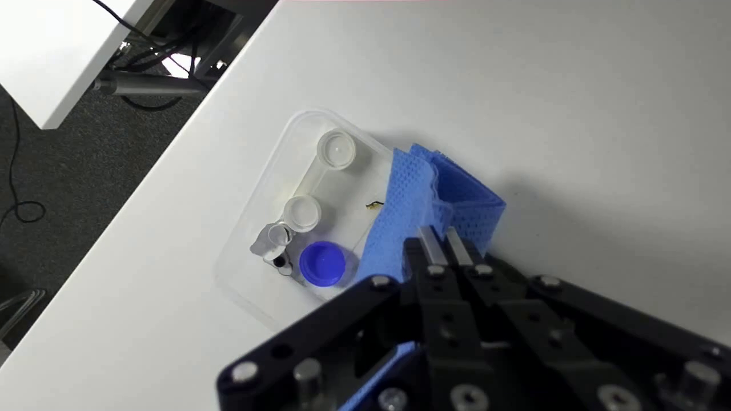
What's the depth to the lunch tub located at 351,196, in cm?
34 cm
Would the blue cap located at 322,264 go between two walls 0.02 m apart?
nope
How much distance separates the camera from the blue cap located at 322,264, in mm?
358 mm
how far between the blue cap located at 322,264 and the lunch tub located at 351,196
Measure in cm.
7 cm
